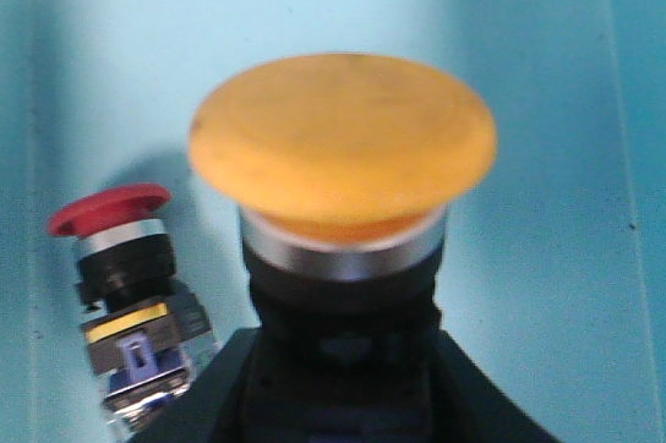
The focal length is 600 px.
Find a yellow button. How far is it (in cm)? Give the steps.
Position in the image: (340, 141)
Opposite edges: (190, 144), (495, 144)
Span in the image = 495 - 190 = 305 px
Physical span ≈ 4.5 cm
Depth = focal length × physical span / span in the image = 600 × 4.5 / 305 = 8.9 cm
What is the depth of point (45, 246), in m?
0.224
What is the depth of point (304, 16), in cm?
24.0
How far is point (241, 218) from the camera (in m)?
0.094
